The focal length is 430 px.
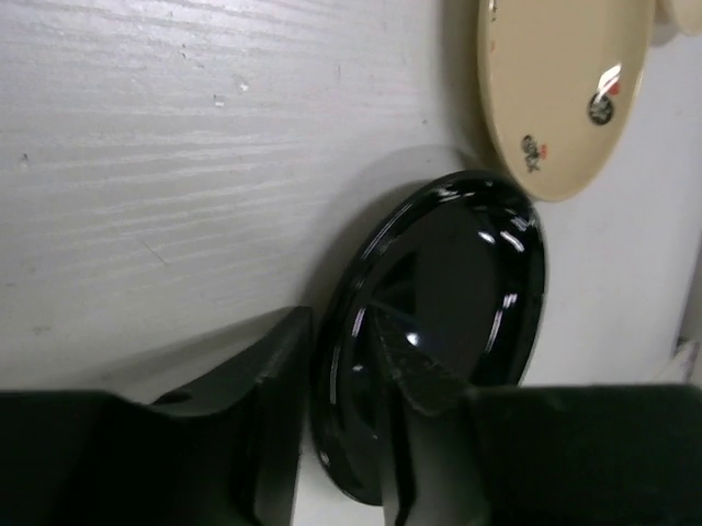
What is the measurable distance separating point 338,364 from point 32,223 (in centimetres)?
9.4

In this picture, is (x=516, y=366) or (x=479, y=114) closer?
(x=479, y=114)

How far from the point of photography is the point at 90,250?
104mm

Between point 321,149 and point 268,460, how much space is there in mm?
93

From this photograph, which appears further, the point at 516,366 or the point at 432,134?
the point at 516,366

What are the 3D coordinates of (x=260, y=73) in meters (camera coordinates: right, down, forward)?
(-0.026, -0.055, 0.121)

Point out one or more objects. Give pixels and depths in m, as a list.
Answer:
- countertop [165, 164]: 0.111 m
- beige plate [554, 88]: 0.215 m
- black plate [450, 296]: 0.195 m

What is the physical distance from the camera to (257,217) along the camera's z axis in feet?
0.43

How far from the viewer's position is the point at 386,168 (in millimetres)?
159

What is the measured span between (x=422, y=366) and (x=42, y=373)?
92mm

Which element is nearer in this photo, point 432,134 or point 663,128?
point 432,134

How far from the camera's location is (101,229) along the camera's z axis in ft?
0.34

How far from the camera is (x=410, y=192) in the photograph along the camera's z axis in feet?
0.56

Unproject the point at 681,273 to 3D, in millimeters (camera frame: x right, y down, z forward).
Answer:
(371, 5, 481)

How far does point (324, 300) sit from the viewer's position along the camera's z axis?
156 mm

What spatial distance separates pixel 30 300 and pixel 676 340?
2.182 ft

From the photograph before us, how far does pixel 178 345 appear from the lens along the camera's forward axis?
0.409 feet

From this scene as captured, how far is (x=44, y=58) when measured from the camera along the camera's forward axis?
0.09 metres
